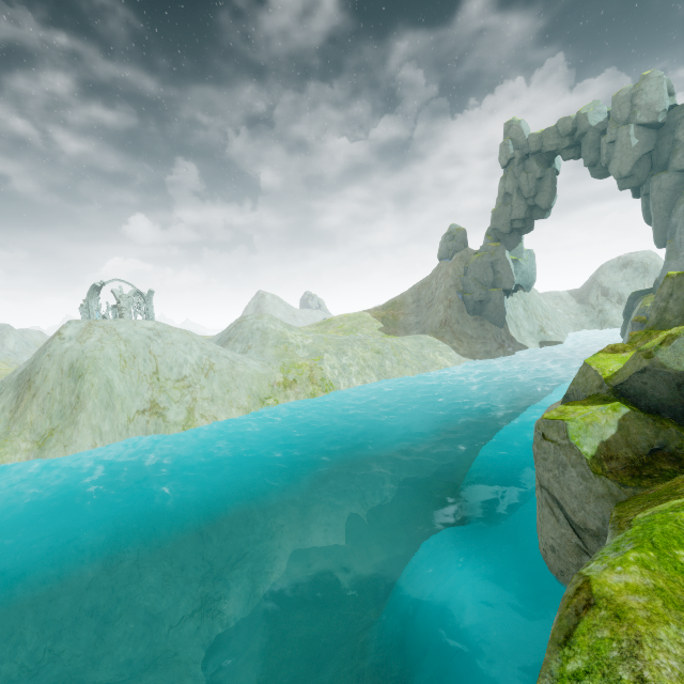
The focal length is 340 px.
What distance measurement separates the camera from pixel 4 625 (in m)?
15.2

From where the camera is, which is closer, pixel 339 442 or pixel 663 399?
pixel 663 399

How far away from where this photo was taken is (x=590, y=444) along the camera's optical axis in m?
8.27

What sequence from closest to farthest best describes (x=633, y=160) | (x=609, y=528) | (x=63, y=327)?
(x=609, y=528) → (x=63, y=327) → (x=633, y=160)

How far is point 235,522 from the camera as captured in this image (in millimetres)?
21141

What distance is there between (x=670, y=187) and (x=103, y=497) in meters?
54.7

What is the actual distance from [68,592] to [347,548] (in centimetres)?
1426

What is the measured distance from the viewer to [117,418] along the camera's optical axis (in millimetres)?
24234

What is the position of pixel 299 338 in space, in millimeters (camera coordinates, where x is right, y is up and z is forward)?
(-4702, 417, 38094)

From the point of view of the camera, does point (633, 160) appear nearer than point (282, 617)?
No

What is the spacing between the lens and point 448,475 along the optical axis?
88.4 feet

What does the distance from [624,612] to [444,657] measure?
8.91m

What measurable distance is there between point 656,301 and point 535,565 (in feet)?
31.1

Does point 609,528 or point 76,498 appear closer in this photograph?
point 609,528

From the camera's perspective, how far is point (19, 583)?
16.3m

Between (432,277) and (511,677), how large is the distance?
52.8 metres

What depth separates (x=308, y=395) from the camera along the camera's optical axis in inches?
1219

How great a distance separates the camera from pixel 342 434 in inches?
1132

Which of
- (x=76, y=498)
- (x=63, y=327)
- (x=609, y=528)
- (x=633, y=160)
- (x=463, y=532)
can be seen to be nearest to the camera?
(x=609, y=528)

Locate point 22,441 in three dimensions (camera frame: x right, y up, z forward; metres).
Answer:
(-21.29, -6.67, 22.83)

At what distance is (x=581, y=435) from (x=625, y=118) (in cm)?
4338

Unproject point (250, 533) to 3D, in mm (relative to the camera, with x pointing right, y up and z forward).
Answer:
(-5548, -11648, 20766)

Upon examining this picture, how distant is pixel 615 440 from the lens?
824cm
